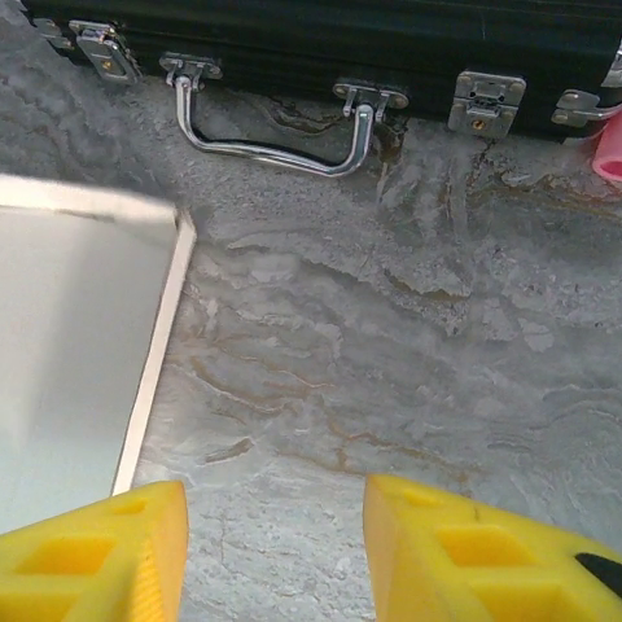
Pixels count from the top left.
**Quick one: in the image, is the paper box at (17, 298) right of the black case at (533, 61) or left of it?**
Left

**Compared with the black case at (533, 61), is the paper box at (17, 298) closer to the camera or farther from it?**
Farther

**Right or left — which way should the gripper go to back away from the latch at (486, 97)?**
Left

**Going by the picture alone, is the black case at (533, 61) up or down from the paper box at (17, 298)? One word.**
Up

**To decrease the distance from the latch at (486, 97), which vertical direction in the image should the gripper take?**
Up

